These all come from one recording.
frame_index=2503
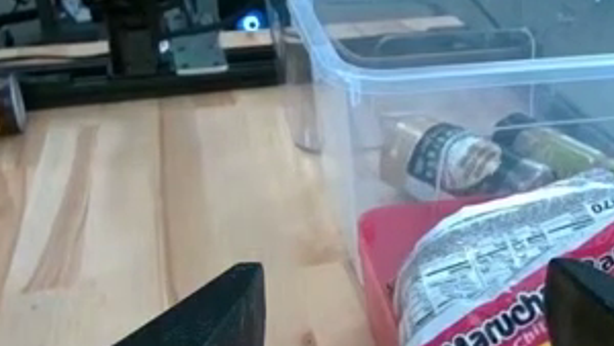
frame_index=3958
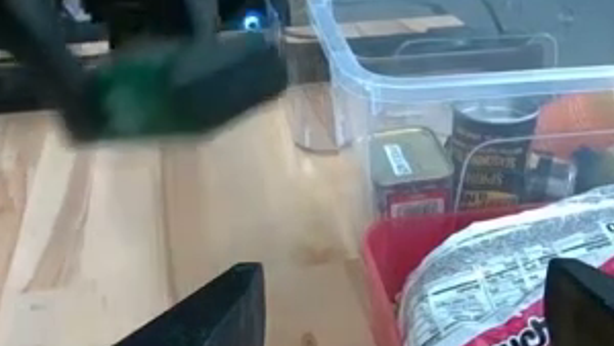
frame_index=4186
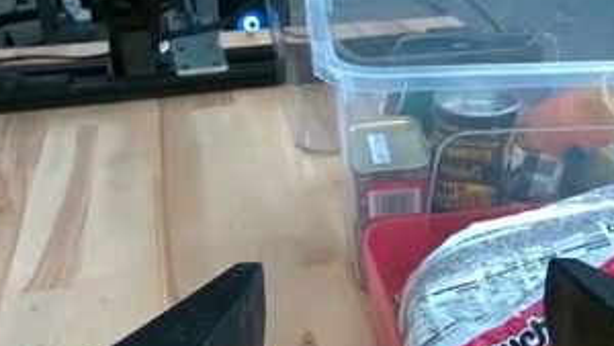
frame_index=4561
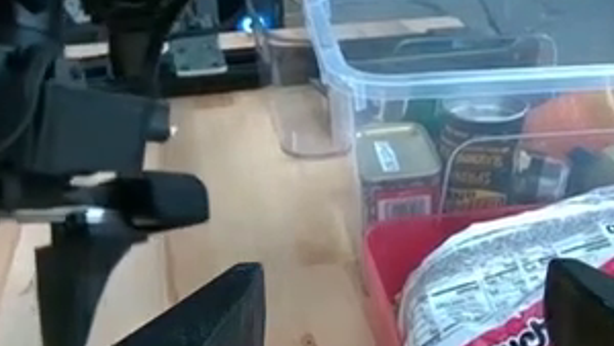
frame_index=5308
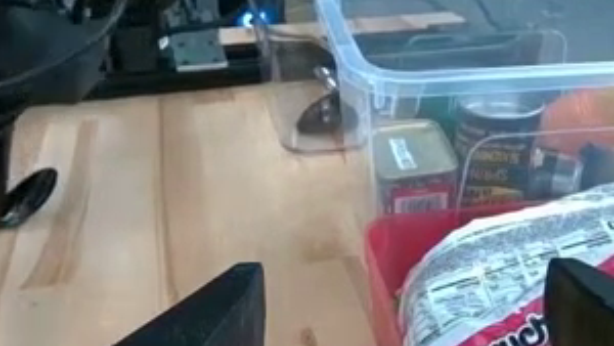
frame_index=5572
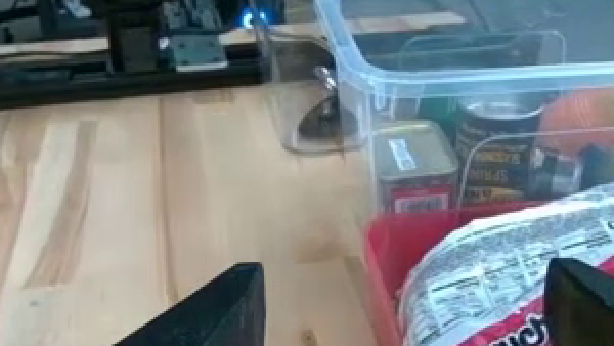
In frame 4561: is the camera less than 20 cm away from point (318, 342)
nope
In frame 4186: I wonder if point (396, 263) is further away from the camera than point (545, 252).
yep
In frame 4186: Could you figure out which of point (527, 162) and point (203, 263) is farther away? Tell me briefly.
I think point (203, 263).
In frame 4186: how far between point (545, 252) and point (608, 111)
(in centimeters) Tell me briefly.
About 12.7 cm, straight-line.
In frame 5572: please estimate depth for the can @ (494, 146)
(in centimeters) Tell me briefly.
I'd estimate 35.5 cm.
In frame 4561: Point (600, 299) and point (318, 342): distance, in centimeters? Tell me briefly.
Estimated: 29.6 cm.
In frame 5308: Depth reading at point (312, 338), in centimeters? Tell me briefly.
Roughly 37.5 cm.
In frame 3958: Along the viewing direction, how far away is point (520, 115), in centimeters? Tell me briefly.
Approximately 33.9 cm.
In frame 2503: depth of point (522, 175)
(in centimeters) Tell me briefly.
Point (522, 175) sits about 35.2 cm away.
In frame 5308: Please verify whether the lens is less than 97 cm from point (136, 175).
yep
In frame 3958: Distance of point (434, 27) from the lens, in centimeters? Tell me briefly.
Close to 47.2 cm.
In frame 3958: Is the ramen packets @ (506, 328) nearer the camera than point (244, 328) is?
nope
